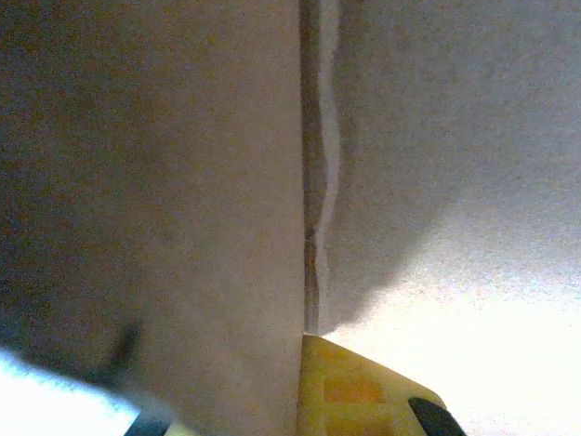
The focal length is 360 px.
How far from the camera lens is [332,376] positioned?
7.1 centimetres

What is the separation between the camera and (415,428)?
0.055 m

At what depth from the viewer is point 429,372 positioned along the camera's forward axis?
148 millimetres

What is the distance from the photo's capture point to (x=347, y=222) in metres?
0.126

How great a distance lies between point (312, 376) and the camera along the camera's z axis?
71 mm

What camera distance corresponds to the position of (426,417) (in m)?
0.057

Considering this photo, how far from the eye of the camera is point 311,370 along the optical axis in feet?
0.240

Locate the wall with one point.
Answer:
[178, 182]

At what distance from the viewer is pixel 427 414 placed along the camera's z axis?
0.058m
